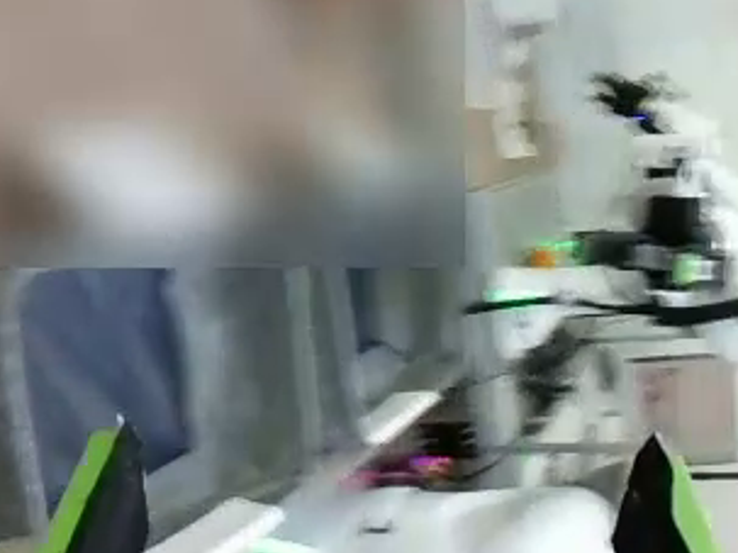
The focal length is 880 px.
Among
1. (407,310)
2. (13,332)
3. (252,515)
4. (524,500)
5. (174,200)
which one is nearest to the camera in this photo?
(13,332)

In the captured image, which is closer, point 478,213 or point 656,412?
point 478,213

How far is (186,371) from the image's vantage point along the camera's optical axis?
669 millimetres

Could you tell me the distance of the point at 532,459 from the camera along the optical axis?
2.036 metres

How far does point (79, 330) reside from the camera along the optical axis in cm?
56.9

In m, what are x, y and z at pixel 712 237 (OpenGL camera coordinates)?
(0.322, 0.035, -0.786)

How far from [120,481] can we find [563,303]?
6.187 ft

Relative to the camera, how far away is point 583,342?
264.0 centimetres

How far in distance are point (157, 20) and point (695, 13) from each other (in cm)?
289.4

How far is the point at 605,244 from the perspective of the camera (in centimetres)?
80.8

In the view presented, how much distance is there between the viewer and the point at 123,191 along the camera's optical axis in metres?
0.506

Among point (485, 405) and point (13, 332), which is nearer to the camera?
point (13, 332)

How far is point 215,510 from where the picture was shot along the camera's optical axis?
60.6 centimetres

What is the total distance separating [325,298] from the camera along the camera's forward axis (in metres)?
0.704

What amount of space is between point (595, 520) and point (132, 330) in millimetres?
516

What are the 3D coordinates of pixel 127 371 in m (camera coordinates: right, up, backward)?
(-0.171, -0.068, -0.610)

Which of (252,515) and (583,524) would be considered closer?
(252,515)

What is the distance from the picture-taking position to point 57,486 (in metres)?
0.539

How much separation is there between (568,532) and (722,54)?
272.4cm

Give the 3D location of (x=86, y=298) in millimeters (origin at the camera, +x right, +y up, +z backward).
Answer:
(-191, -16, -576)

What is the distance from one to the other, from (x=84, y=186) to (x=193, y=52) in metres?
0.264

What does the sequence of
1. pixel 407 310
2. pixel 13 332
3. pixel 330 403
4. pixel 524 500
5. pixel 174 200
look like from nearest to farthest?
pixel 13 332 < pixel 174 200 < pixel 330 403 < pixel 524 500 < pixel 407 310

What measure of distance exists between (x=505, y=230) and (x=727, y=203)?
1.338 meters
